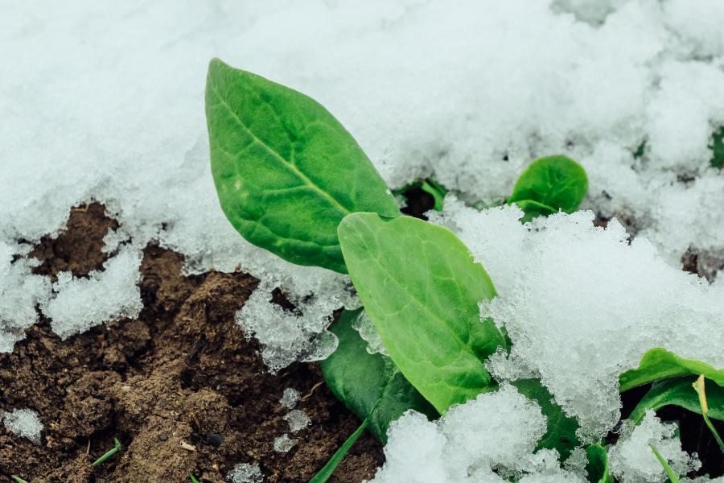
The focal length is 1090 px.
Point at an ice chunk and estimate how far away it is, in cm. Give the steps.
Location: (293, 324)
Endpoints: (244, 333), (353, 304)
Span in pixels = sqrt((353 - 244)^2 + (333 - 304)^2) = 113 px
Physical span: about 3.0 cm
Depth = focal length * physical span / span in pixels = 1090 * 3.0 / 113 = 28.9 cm
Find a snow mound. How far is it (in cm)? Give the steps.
Location: (96, 295)
Endpoints: (51, 322), (139, 271)
Span in pixels = sqrt((139 - 51)^2 + (322 - 271)^2) = 102 px
Physical span: about 2.8 cm
Depth = focal length * physical span / span in pixels = 1090 * 2.8 / 102 = 29.9 cm
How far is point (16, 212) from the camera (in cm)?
30.4
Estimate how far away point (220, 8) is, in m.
0.363
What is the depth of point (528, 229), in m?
0.304
